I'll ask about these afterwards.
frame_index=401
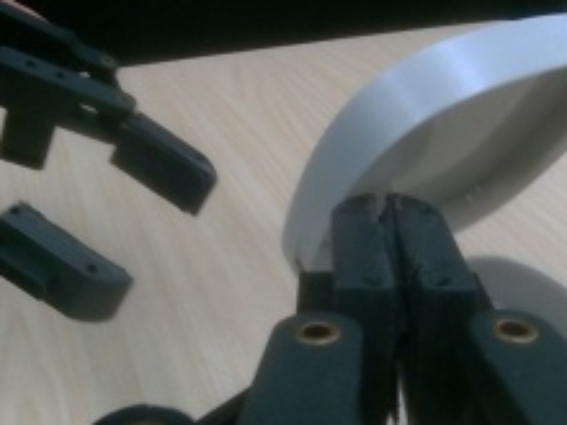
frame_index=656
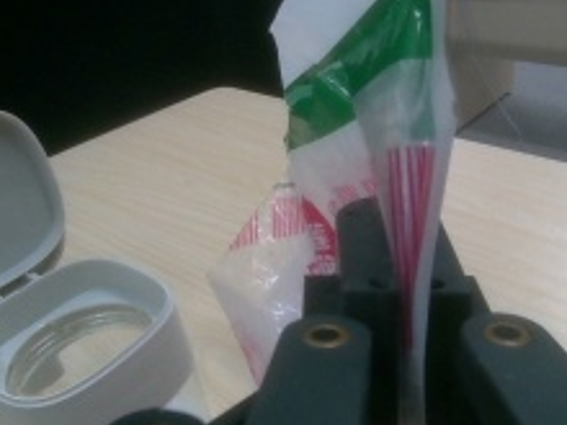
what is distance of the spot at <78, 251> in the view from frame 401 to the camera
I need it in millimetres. The depth is 164 millimeters.
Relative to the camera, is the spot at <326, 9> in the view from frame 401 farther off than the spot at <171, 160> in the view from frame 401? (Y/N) Y.
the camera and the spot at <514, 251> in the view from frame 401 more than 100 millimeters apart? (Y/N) Y.
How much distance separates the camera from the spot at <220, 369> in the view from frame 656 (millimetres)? Roughly 337 millimeters from the viewpoint.
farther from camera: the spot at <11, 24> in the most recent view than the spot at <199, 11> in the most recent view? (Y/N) N.
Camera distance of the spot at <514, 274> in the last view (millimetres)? Somewhere near 369 millimeters.
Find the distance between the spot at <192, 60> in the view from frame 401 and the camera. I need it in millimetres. That's 481 millimeters.
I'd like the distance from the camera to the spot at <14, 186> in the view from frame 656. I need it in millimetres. Depth: 256 millimeters.
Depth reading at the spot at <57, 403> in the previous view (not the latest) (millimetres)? It's about 236 millimeters away.
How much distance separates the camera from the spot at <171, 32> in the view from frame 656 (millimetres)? That's 1088 millimeters.
